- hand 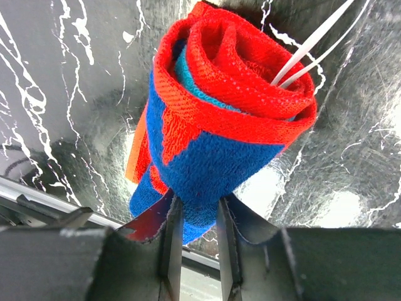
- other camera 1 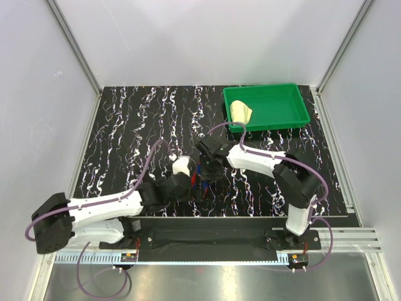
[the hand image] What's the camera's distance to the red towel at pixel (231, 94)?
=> around 0.080 m
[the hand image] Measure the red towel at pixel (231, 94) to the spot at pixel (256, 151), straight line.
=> around 0.024 m
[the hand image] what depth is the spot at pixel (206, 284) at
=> around 0.289 m
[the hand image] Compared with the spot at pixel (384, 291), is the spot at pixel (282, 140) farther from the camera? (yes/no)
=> yes
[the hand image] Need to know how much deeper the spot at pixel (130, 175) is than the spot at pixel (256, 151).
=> around 0.090 m
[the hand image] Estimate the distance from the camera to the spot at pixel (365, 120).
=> around 0.123 m
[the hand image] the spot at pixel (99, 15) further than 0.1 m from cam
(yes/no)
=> yes
